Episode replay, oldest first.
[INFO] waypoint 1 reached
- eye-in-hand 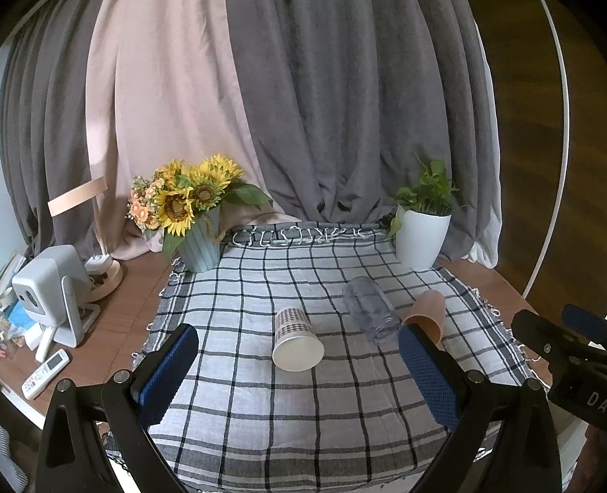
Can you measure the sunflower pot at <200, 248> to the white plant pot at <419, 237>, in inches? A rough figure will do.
20 inches
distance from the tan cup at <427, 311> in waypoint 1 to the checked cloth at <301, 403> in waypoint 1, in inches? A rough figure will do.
9 inches
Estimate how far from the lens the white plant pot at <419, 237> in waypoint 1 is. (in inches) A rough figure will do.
21 inches
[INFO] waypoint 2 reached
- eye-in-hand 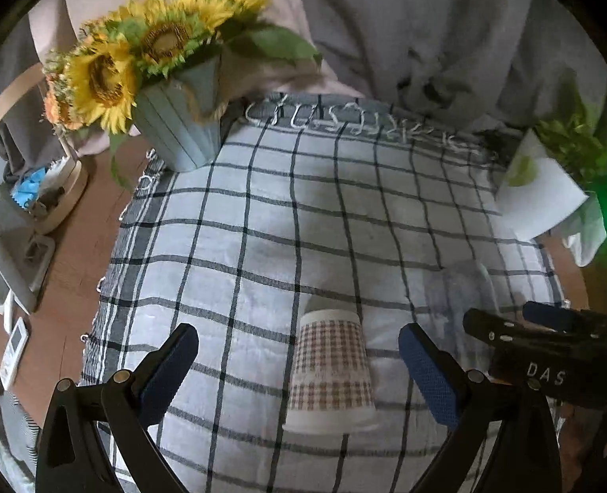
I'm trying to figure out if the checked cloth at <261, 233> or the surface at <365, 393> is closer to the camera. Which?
The surface at <365, 393>
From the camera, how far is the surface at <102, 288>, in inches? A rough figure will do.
9 inches
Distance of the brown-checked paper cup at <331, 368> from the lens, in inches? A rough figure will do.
6 inches
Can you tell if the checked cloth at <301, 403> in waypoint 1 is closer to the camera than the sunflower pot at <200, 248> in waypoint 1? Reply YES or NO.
YES
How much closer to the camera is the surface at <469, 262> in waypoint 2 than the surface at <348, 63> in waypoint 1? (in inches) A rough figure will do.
9 inches
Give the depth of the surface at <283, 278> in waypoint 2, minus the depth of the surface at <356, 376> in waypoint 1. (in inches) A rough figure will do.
-3 inches
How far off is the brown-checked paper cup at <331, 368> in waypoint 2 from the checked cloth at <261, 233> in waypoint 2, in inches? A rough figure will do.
7 inches
